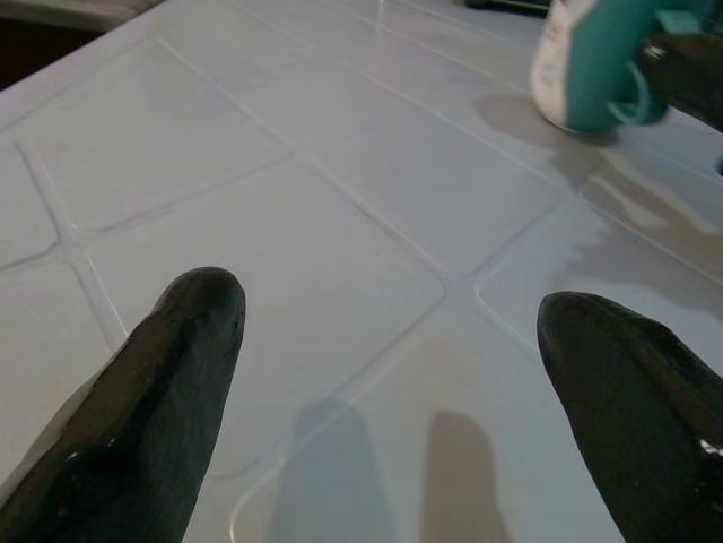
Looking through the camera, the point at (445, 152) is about 253 millimeters away.
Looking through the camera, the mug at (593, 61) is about 250 millimeters away.
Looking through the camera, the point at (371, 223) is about 195 millimeters away.
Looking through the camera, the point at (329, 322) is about 152 millimeters away.
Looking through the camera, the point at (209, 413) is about 79 millimeters away.
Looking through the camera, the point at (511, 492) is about 118 millimeters away.
